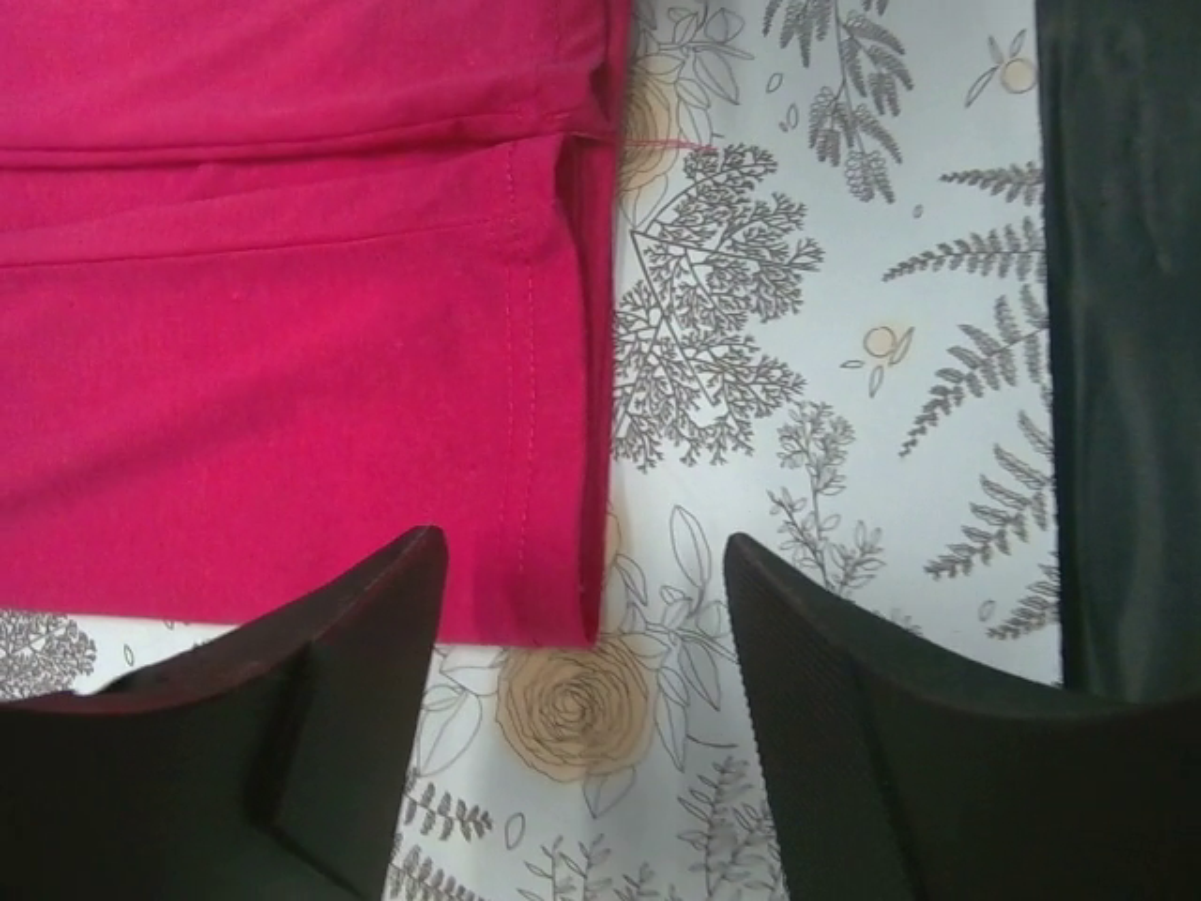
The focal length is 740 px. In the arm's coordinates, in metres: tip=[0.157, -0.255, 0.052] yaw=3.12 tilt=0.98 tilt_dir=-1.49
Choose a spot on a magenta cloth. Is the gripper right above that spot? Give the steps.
Magenta cloth: pixel (306, 229)
Where the gripper would land: (599, 542)
Gap right in the picture ≈ -0.079 m
Gap up in the picture ≈ 0.082 m
Picture right, in the arm's axes = (cos(yaw), sin(yaw)) = (cos(3.12), sin(3.12)) = (-1.000, 0.022)
Picture up, in the arm's axes = (-sin(yaw), cos(yaw)) = (-0.022, -1.000)
Move = gap right · picture right + gap up · picture up = -0.079 · (-1.000, 0.022) + 0.082 · (-0.022, -1.000) = (0.077, -0.084) m
Goal = tip + move = (0.157, -0.255) + (0.077, -0.084) = (0.234, -0.339) m
Distance to move = √(0.077² + (-0.084)²) = 0.114 m
Lined up (within 0.02 m)? 0.114 ≥ 0.02, so no
